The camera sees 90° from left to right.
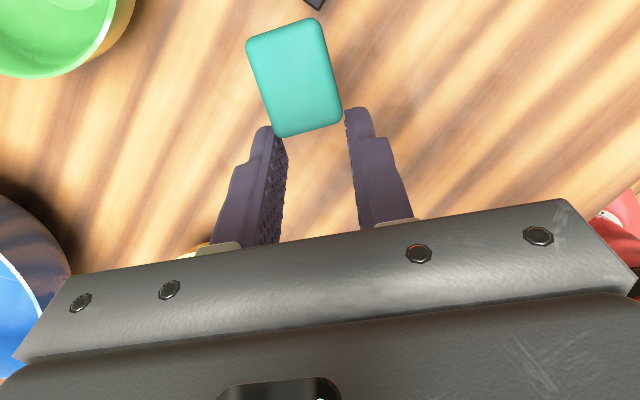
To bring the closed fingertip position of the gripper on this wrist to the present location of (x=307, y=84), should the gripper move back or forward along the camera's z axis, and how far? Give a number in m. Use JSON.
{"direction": "back", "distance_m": 0.026}

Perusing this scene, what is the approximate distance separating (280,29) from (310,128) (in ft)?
0.123

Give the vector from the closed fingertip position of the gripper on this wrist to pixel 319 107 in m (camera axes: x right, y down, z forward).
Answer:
(0.002, -0.007, -0.022)

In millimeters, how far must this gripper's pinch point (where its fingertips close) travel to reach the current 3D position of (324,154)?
96

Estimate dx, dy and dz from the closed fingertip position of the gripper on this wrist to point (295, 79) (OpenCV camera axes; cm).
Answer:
(-0.7, -1.6, -2.7)

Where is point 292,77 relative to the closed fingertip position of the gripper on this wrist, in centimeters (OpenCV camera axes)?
(-0.8, -1.7, -2.7)

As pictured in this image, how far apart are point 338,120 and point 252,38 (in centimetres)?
4.4

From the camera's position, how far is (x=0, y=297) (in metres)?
0.309

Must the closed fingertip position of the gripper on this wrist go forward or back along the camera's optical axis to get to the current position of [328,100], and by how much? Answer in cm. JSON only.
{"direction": "back", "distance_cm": 2.4}

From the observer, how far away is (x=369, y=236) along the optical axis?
0.215ft

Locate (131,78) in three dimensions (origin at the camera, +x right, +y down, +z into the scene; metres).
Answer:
(-0.135, -0.087, 0.231)

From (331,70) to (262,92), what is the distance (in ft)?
0.092

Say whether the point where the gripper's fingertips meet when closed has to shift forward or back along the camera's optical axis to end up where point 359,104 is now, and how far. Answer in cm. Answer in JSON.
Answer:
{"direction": "forward", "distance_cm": 7.9}

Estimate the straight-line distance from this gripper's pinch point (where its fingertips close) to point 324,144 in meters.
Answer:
0.093

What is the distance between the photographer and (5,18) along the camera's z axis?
0.201 m

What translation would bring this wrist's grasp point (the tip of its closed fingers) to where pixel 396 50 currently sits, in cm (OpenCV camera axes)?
(5.3, -6.9, 6.3)

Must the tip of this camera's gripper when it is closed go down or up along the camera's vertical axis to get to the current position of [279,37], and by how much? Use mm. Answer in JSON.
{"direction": "up", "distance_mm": 29}

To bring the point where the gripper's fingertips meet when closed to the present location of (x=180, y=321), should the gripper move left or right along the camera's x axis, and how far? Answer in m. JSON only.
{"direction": "left", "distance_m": 0.024}

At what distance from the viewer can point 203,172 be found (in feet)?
0.848

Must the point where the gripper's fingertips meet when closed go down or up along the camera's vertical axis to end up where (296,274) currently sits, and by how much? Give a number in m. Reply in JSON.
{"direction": "down", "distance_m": 0.044}
